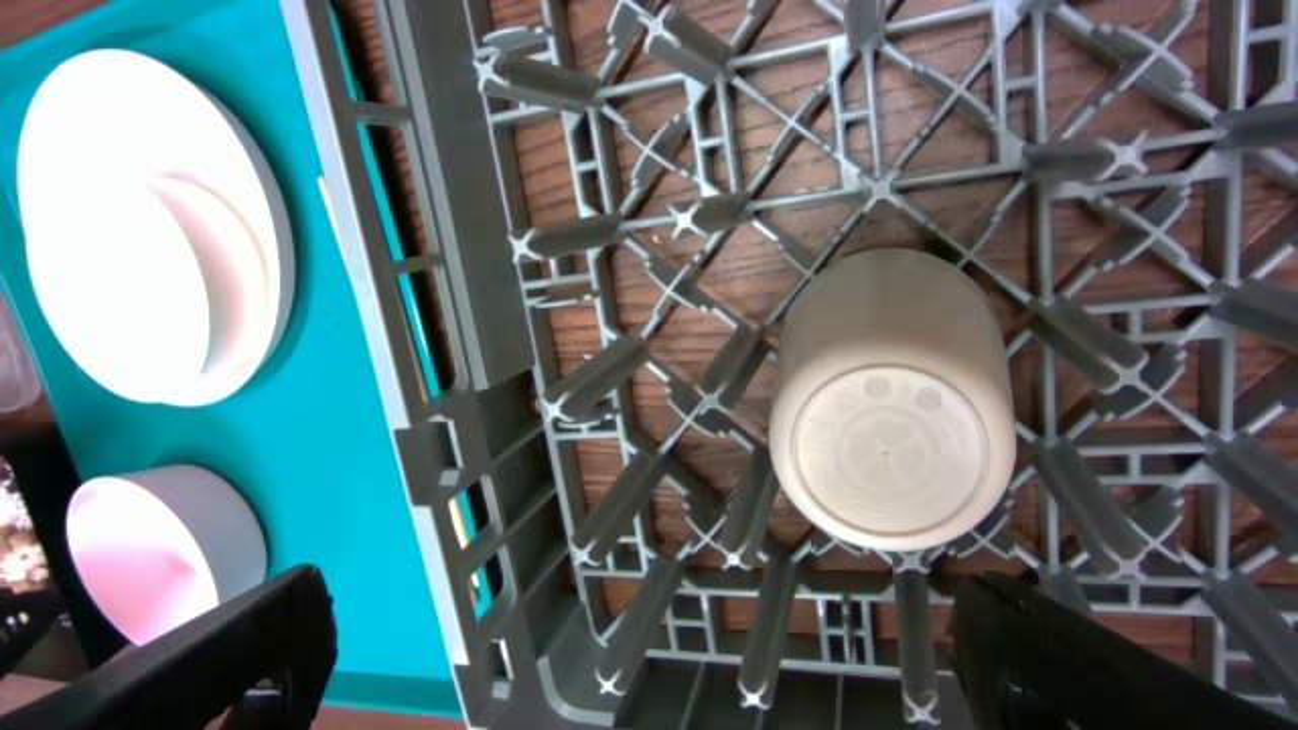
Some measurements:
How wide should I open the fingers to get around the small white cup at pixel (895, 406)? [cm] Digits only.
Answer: 5.3
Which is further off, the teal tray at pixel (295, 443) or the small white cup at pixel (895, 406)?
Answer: teal tray
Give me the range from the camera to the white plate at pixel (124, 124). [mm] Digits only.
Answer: 318
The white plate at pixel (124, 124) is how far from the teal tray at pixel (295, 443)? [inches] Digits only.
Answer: 7.1
